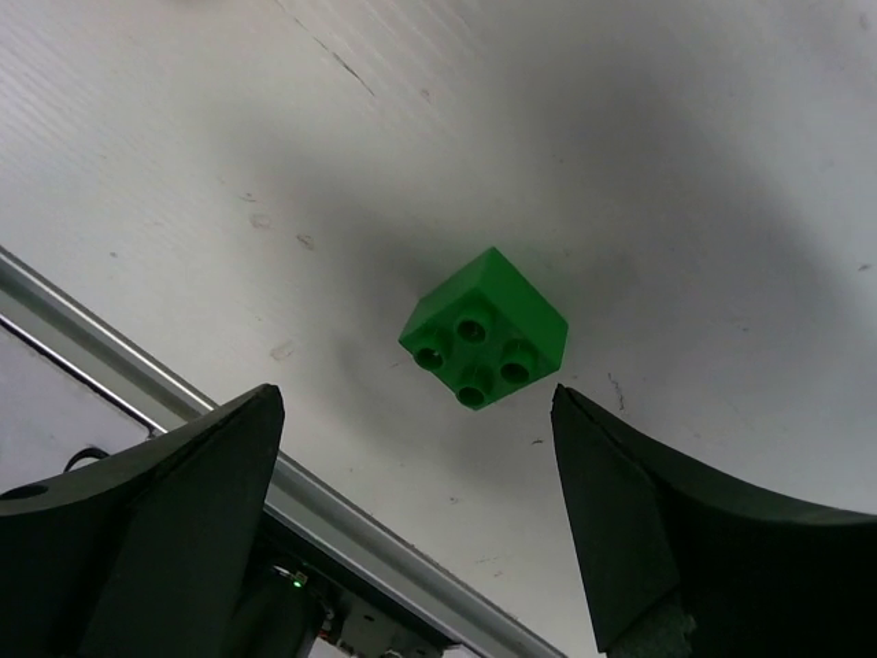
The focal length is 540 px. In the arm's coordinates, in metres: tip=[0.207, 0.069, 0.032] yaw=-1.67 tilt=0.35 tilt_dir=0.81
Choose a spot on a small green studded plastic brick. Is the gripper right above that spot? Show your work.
Small green studded plastic brick: pixel (483, 332)
Spot straight below the gripper: (441, 343)
Error right in the picture: about 0.017 m
Error up in the picture: about 0.024 m
Picture right, in the arm's axes = (cos(yaw), sin(yaw)) = (cos(-1.67), sin(-1.67)) = (-0.099, -0.995)
Picture up, in the arm's axes = (-sin(yaw), cos(yaw)) = (0.995, -0.099)
Move = error right * picture right + error up * picture up = 0.017 * (-0.099, -0.995) + 0.024 * (0.995, -0.099) = (0.022, -0.019) m
New position = tip + move = (0.207, 0.069) + (0.022, -0.019) = (0.229, 0.050) m
Distance to move = sqrt(0.022^2 + (-0.019)^2) = 0.029 m
Lined up (within 0.02 m)? 0.029 >= 0.02, so no
